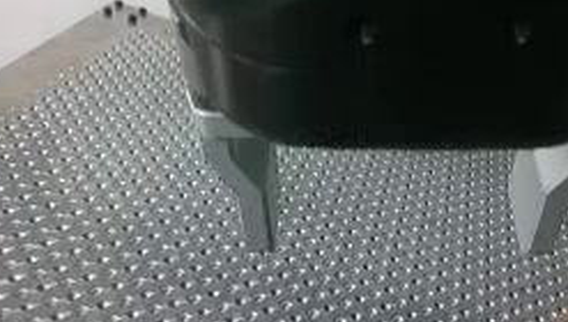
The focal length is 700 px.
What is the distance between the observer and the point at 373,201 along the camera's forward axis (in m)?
0.623

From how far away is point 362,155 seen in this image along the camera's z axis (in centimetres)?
69.1

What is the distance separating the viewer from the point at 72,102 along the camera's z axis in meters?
0.668

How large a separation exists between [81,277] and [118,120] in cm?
21.2

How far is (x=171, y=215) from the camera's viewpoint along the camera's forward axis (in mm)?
553

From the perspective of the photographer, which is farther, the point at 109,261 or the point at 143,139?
the point at 143,139

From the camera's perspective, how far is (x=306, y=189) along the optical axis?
2.033 feet

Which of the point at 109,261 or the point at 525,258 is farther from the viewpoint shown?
the point at 525,258

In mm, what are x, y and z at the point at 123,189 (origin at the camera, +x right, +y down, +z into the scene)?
(-127, 23, 569)

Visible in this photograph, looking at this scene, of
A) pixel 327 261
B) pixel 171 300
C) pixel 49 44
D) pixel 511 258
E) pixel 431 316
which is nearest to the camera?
pixel 171 300

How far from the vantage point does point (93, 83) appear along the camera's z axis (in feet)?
2.319

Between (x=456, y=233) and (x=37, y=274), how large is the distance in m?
0.339

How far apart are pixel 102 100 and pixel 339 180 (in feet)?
0.777

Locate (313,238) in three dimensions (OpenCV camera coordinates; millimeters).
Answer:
(24, 62, 562)

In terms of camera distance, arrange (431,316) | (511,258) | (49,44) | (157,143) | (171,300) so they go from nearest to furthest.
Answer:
(171,300) → (431,316) → (511,258) → (157,143) → (49,44)

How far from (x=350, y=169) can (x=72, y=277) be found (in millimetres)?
286

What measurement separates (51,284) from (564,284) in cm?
40.2

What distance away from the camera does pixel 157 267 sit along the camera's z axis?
49.9 centimetres

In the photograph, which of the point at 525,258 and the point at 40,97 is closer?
the point at 525,258

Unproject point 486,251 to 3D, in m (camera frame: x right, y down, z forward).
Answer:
(0.175, 0.079, 0.590)

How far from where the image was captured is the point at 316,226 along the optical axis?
22.67 inches

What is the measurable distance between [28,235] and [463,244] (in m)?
0.344

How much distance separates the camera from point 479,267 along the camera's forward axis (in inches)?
22.38
